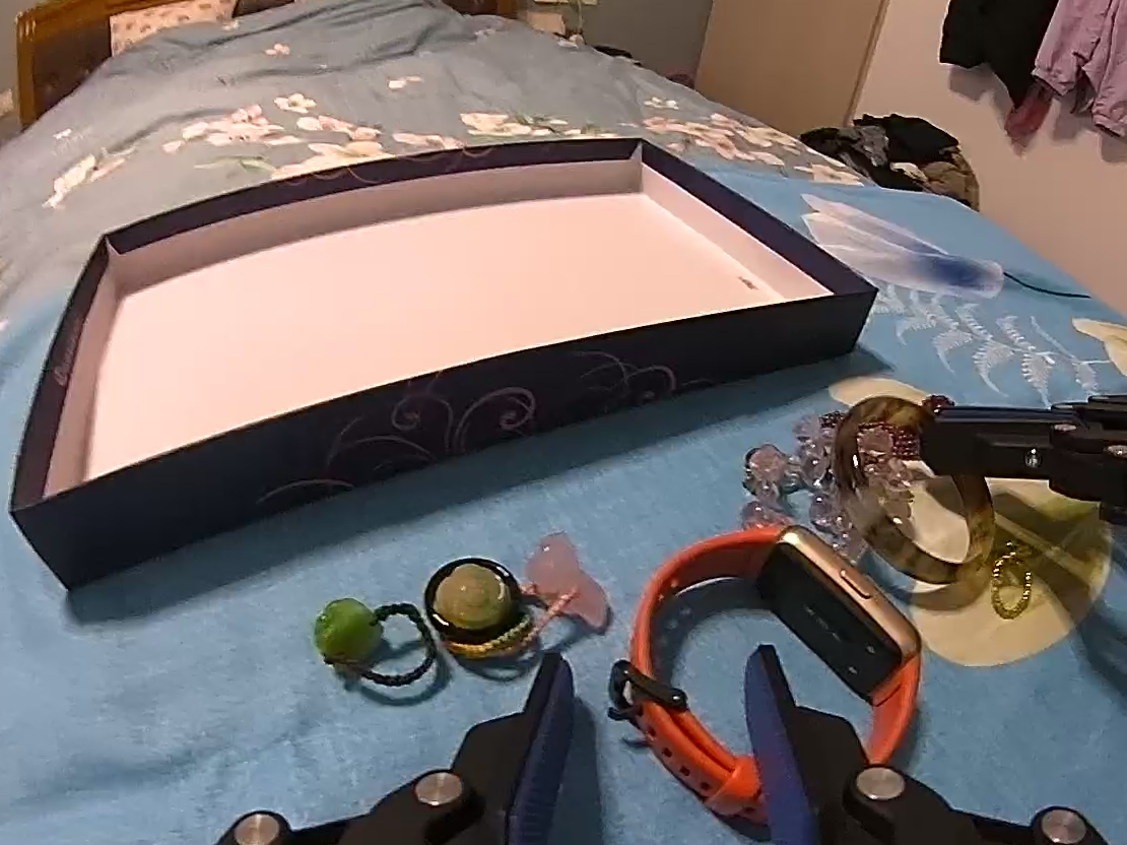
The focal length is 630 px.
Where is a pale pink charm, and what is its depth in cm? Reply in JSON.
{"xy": [556, 580], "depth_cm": 14.0}
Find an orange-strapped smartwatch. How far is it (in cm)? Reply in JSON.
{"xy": [821, 598], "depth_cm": 13.9}
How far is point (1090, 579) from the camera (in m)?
0.184
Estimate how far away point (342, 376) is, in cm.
18.4
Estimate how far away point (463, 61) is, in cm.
96.9
